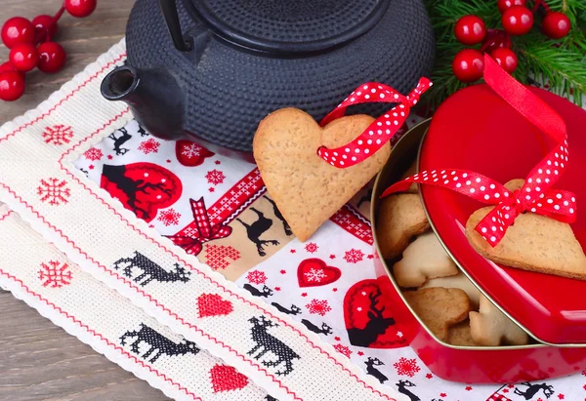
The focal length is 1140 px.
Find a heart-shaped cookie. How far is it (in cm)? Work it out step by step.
Pixel: (307, 169)
Opposite edges: (277, 110), (336, 211)
Apparent size = sqrt((336 - 277)^2 + (211 - 110)^2) = 117 px
Actual size: about 6.0 cm
Depth = focal length * actual size / apparent size = 1140 * 6.0 / 117 = 58.5 cm
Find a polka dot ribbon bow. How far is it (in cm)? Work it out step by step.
Pixel: (535, 179)
Opposite edges: (482, 237), (539, 99)
Apparent size = sqrt((539 - 482)^2 + (237 - 99)^2) = 149 px
Actual size: about 7.0 cm
Depth = focal length * actual size / apparent size = 1140 * 7.0 / 149 = 53.6 cm
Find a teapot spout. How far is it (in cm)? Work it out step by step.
Pixel: (148, 99)
Opposite edges: (111, 71), (185, 134)
Apparent size = sqrt((185 - 111)^2 + (134 - 71)^2) = 97 px
Actual size: about 5.0 cm
Depth = focal length * actual size / apparent size = 1140 * 5.0 / 97 = 58.8 cm
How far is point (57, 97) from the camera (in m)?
0.677
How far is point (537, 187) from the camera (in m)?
0.525
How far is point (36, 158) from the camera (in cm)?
64.8
